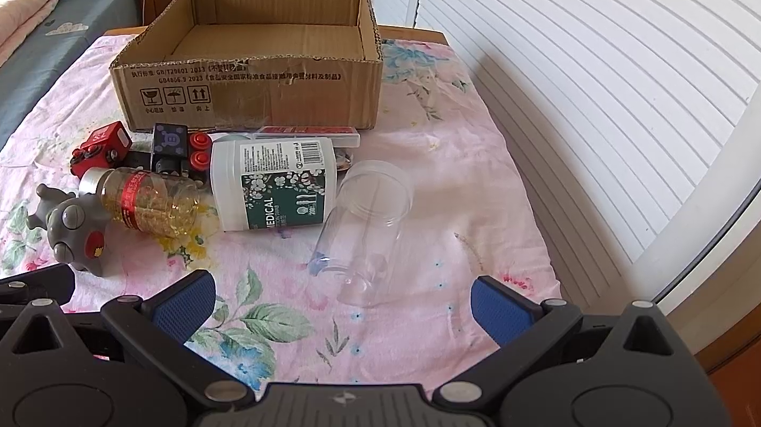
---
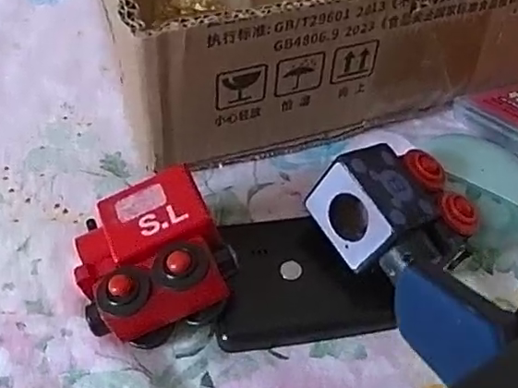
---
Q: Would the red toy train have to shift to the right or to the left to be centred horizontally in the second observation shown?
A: right
